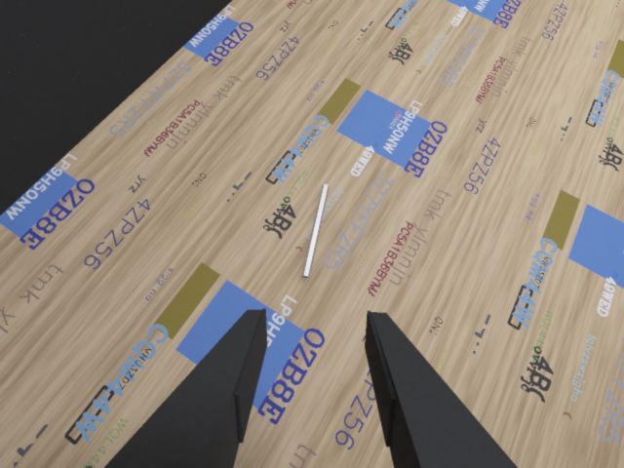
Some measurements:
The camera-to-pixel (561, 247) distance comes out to 21.3 centimeters.
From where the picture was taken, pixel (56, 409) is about 16.8 centimeters away.
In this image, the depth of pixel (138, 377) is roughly 17.4 centimeters.
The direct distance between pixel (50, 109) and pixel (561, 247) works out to 70.1 centimeters.
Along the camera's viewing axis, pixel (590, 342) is 19.3 centimeters out.
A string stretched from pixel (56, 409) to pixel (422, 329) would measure 20.9 centimeters.
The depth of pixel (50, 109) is 51.1 centimeters.
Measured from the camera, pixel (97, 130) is 22.6 centimeters away.
